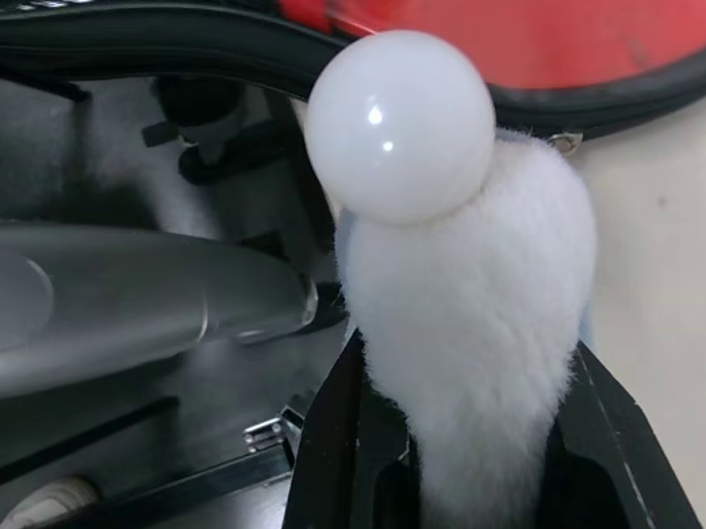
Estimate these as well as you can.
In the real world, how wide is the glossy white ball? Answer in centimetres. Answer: 2.2
